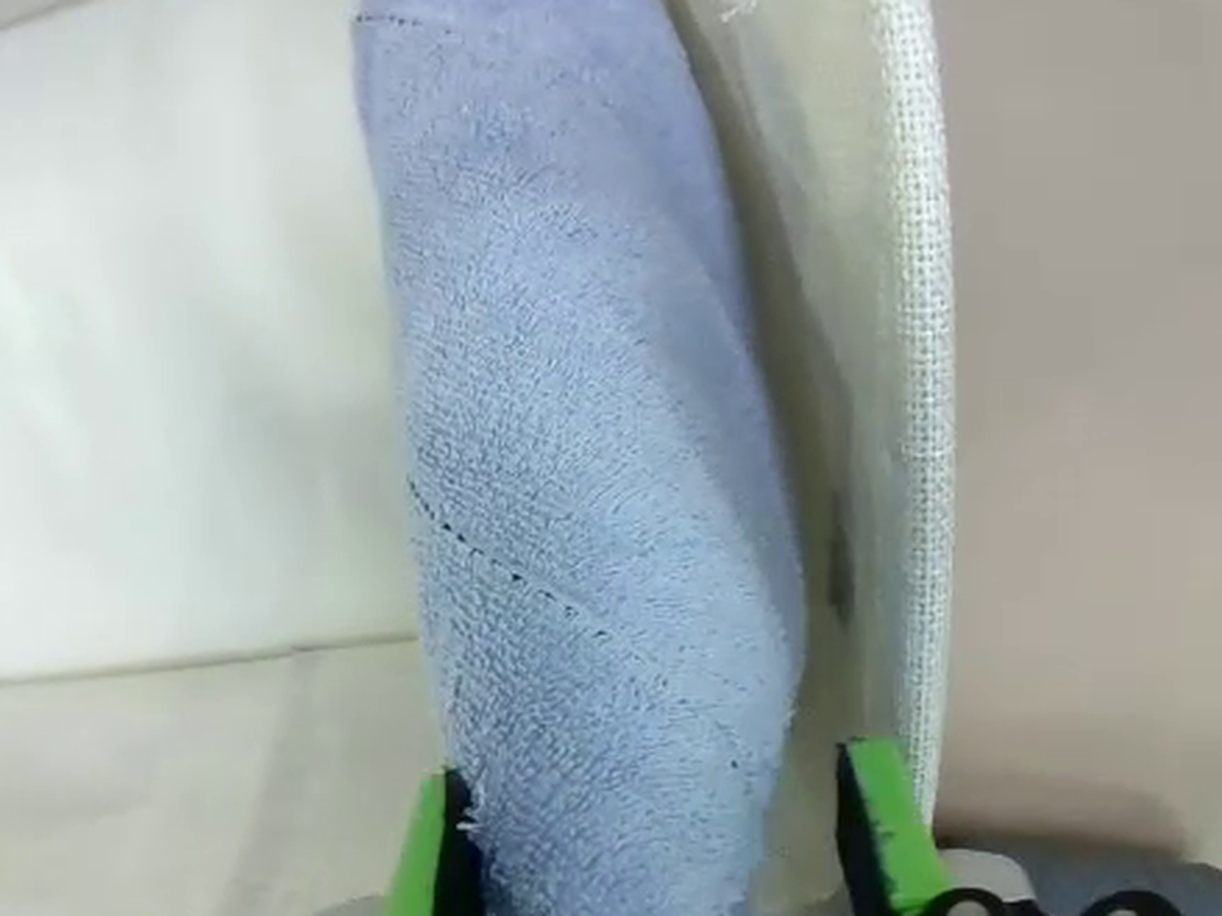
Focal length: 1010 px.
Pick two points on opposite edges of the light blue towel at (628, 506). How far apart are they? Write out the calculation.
True span: about 6.3 cm
Opposite edges: (413, 533), (789, 487)
Apparent span = sqrt((789 - 413)^2 + (533 - 487)^2) = 379 px
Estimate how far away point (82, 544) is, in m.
0.284
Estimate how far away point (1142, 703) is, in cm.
31.9
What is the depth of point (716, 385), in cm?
16.6
